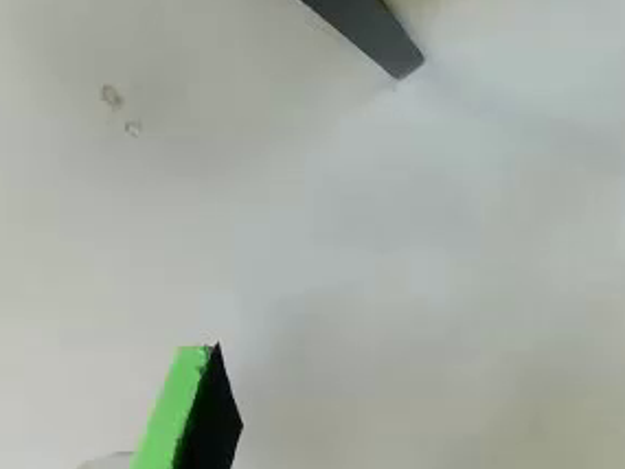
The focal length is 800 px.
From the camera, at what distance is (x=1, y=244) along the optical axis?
0.864ft

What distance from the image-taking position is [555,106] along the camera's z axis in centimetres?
22.4

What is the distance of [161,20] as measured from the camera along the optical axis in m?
0.249

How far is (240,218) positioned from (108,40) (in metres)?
0.075

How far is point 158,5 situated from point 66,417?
0.142 m

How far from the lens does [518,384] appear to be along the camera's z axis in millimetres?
229

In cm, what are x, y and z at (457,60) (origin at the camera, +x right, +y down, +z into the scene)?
(4.3, -5.1, 23.0)

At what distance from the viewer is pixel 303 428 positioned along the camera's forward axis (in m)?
0.243

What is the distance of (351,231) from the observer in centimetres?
23.8

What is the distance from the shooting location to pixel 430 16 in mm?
231

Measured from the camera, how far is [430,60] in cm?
23.1

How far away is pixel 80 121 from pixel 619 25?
0.175 metres

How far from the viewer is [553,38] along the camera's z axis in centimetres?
22.4

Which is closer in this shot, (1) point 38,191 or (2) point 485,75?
(2) point 485,75

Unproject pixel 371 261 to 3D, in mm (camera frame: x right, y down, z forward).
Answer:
(18, 8, 237)

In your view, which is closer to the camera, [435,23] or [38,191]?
[435,23]

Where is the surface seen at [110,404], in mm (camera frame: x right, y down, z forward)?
(-67, 58, 257)

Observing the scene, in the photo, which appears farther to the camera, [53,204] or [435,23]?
[53,204]

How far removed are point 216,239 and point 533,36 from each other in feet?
0.379

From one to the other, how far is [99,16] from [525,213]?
5.98 inches

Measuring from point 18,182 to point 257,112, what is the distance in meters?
0.089
